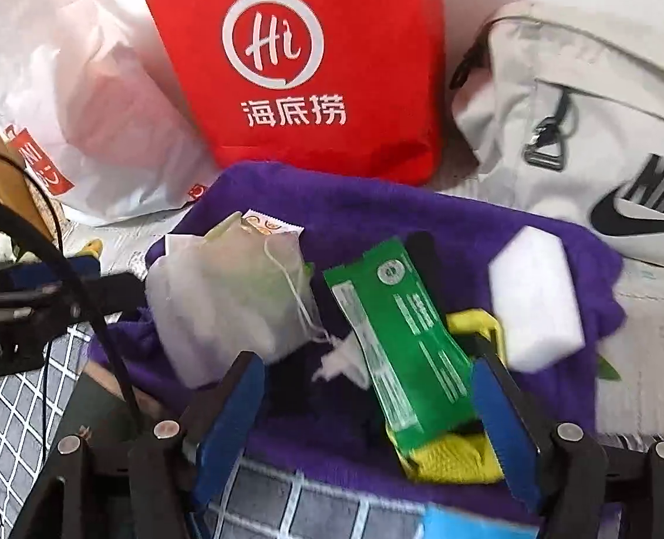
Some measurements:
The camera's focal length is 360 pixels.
Now determine: the surface at (388, 142) or the surface at (325, 51), which is farther from the camera? Tell me briefly.
The surface at (388, 142), it's more distant.
Now determine: the surface at (476, 478) or the surface at (287, 292), which is farther from the camera? Tell me briefly.
The surface at (287, 292), it's more distant.
What depth would a depth sensor at the camera report for the surface at (453, 278) (inches)? Tell me briefly.
10.1 in or so.
Please report the distance between the lens and the surface at (570, 207). [inches] Tell me briefly.
Looks like 8.8 in.
How far is the surface at (526, 146) from me, looking through this camera (inches)? Tell me briefly.
Around 8.9 in.
How far is the surface at (570, 207) from the surface at (325, 51) (inches)? Tell me briefly.
Looks like 8.4 in.
